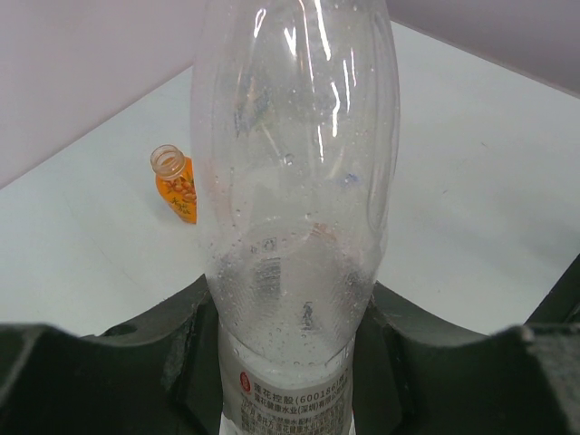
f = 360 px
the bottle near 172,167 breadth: 48mm
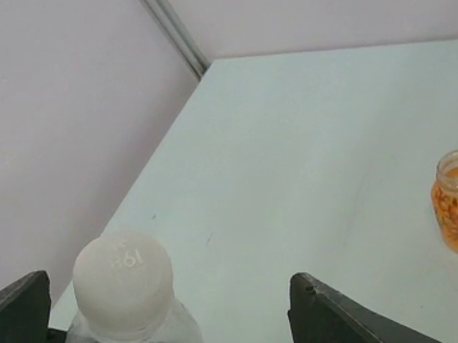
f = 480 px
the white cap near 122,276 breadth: 33mm
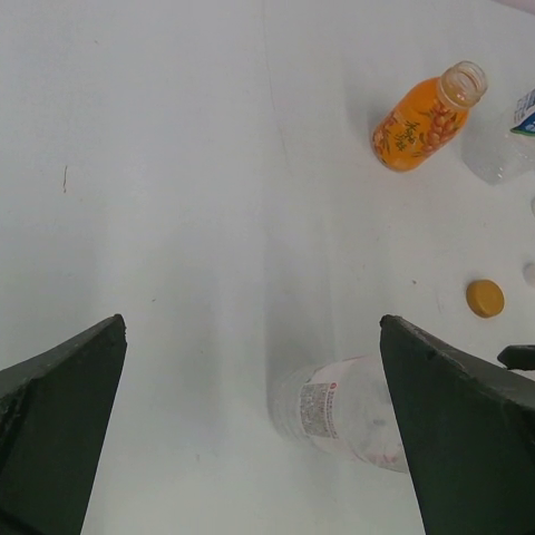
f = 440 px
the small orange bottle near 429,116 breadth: 60mm
